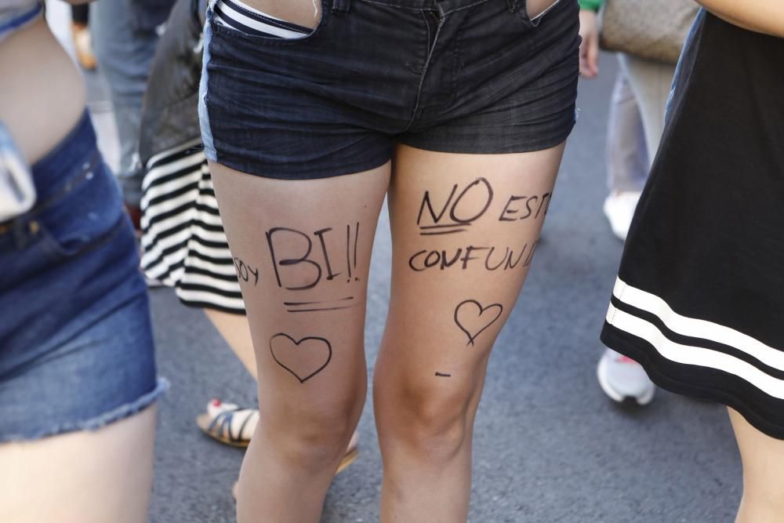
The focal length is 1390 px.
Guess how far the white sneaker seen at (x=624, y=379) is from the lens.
2.37 meters
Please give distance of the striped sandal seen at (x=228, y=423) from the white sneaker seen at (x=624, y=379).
0.68 meters
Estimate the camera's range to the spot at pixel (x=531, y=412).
2.36 meters
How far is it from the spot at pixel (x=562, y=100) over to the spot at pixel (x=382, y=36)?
0.23 meters
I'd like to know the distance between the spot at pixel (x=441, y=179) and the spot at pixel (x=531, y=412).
0.91 meters
